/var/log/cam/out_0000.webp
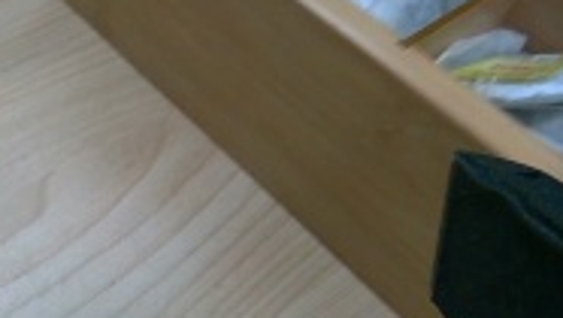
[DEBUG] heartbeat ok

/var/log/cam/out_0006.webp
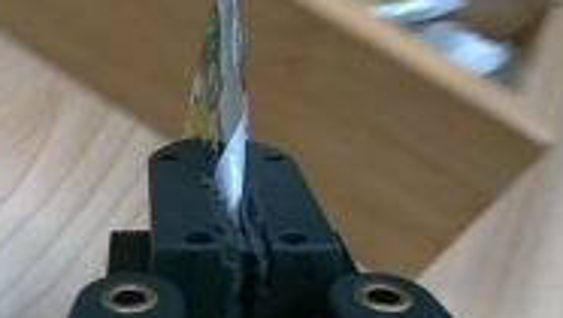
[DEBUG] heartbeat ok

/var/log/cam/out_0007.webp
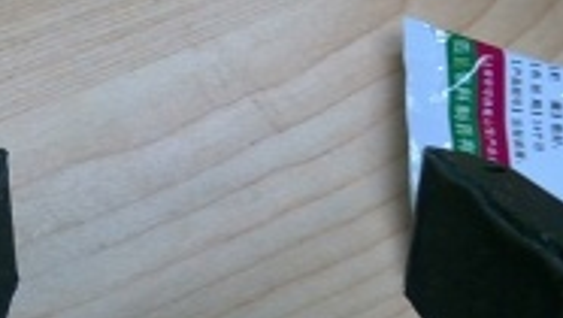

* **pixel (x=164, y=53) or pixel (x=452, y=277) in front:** Pixel (x=452, y=277).
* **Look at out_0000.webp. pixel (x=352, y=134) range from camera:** 19 centimeters.
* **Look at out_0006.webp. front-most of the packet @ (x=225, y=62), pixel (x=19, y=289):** The packet @ (x=225, y=62).
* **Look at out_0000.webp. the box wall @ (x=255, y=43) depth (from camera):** 20 centimeters.
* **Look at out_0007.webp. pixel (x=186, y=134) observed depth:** 15 centimeters.
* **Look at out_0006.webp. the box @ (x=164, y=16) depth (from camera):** 20 centimeters.
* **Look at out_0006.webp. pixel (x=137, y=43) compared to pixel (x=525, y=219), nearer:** Pixel (x=137, y=43).
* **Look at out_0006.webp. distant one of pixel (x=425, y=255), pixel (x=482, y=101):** Pixel (x=425, y=255).
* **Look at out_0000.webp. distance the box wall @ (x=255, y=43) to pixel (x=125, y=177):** 6 centimeters.
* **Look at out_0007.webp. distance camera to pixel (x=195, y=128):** 15 centimeters.
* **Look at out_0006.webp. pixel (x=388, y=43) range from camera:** 18 centimeters.
